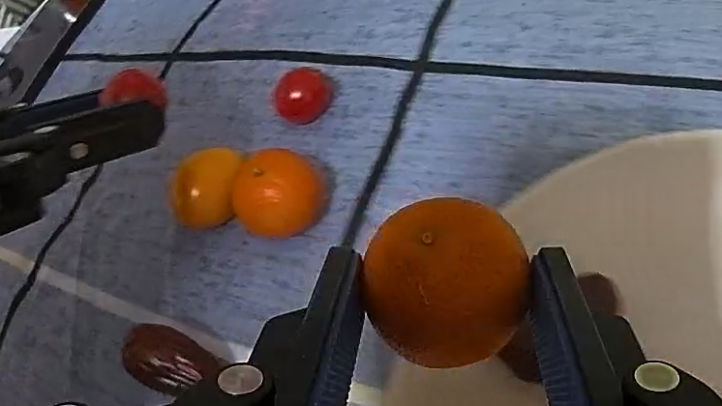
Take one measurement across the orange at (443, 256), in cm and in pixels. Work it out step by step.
Real span ~ 3.3 cm
Endpoints: (438, 198), (454, 366)
Span in pixels = sqrt((454 - 438)**2 + (366 - 198)**2) = 169 px
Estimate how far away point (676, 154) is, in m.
0.192
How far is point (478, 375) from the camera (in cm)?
16.9
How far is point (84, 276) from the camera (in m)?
0.234
